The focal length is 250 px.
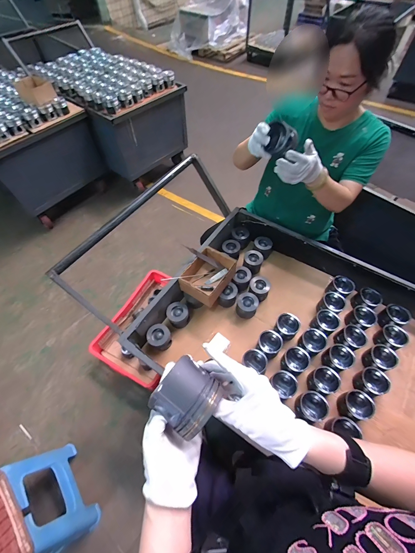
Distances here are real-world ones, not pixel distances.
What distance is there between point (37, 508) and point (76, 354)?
681 millimetres

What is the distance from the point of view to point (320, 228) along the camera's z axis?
1.107m

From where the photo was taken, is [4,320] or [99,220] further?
[99,220]

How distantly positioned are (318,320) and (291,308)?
0.146 meters

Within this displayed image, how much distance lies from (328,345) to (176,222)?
157.3cm

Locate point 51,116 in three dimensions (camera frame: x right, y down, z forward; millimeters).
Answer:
(-994, -1021, 1566)

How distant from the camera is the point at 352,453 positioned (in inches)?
12.39

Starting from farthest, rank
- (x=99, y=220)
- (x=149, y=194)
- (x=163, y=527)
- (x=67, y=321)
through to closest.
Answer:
1. (x=99, y=220)
2. (x=67, y=321)
3. (x=149, y=194)
4. (x=163, y=527)

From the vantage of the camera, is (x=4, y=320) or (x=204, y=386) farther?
(x=4, y=320)

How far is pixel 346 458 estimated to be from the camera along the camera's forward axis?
0.311 m

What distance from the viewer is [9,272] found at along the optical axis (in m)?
1.701

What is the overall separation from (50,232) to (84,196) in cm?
41.5

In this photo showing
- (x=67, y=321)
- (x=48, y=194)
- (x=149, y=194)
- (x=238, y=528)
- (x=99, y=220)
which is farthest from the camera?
(x=99, y=220)

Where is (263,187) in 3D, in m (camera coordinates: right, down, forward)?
(0.260, -0.411, 1.135)

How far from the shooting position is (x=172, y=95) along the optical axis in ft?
5.779

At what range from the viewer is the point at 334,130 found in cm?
83.4

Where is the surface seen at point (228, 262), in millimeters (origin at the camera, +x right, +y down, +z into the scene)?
(83, -58, 986)

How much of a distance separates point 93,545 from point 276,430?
139.3cm

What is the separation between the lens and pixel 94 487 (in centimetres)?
119.6

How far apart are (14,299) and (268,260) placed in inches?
67.20

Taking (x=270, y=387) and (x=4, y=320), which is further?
(x=4, y=320)

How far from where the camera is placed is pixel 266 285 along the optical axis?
3.331 ft

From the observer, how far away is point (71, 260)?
80.4cm
